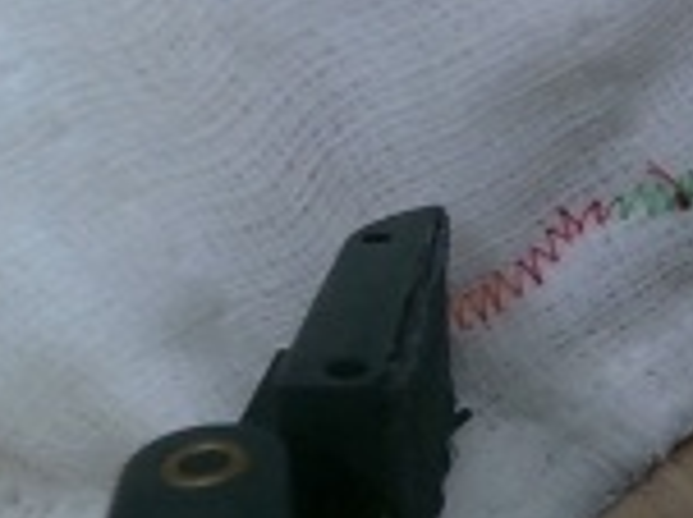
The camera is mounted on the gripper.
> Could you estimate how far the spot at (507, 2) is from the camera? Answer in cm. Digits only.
10.9
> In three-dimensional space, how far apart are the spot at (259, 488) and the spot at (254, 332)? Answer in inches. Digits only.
1.3
